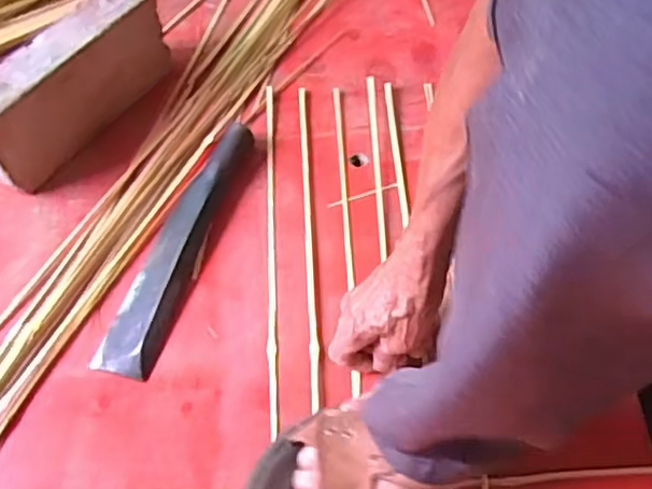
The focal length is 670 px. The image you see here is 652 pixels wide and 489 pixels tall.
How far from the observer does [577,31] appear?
123 mm

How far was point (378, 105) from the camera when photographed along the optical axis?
741mm

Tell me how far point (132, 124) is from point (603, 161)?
0.650m

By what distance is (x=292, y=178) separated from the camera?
69.9 centimetres

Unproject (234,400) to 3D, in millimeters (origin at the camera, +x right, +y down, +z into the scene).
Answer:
(-80, 136, 582)

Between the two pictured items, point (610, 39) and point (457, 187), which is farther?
point (457, 187)

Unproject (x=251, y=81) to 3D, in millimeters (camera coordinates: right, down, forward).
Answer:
(-84, -182, 744)

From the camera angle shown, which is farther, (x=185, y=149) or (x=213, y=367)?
(x=185, y=149)

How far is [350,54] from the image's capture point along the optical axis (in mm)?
784

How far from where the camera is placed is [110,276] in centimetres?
63.1

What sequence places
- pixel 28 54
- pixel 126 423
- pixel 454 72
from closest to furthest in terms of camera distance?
1. pixel 454 72
2. pixel 126 423
3. pixel 28 54

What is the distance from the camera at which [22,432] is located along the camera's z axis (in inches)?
22.09

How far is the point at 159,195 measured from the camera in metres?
0.678

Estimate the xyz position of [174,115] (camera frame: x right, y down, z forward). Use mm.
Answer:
(-165, -141, 727)

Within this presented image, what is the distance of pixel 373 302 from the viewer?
0.525 meters

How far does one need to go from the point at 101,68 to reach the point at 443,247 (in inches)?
15.66

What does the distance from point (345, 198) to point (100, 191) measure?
25.4 cm

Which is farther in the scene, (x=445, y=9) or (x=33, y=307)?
(x=445, y=9)

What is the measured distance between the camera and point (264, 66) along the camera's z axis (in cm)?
75.3

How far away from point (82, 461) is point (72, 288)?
16.2cm

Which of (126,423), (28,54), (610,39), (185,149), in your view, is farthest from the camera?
(185,149)

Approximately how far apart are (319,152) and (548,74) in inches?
23.19

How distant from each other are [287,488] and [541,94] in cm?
38.8
